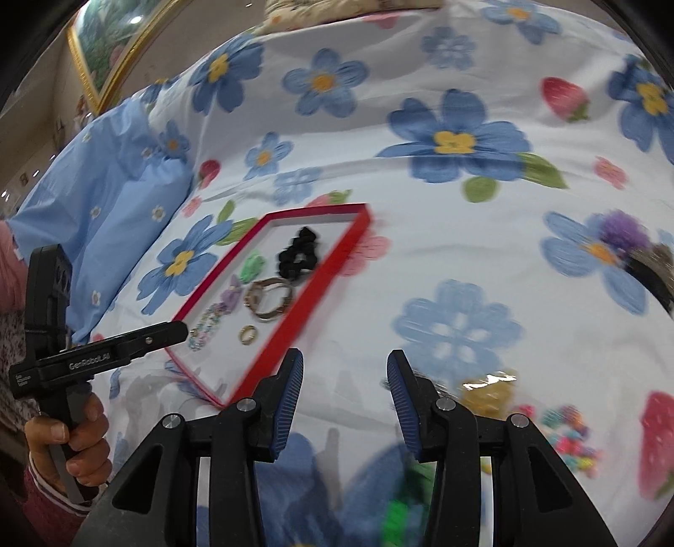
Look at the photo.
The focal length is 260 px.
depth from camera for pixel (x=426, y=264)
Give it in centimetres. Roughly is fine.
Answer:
Its depth is about 25 cm.
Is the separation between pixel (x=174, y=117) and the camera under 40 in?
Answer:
Yes
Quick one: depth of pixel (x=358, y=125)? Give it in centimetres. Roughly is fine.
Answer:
Around 46 cm.
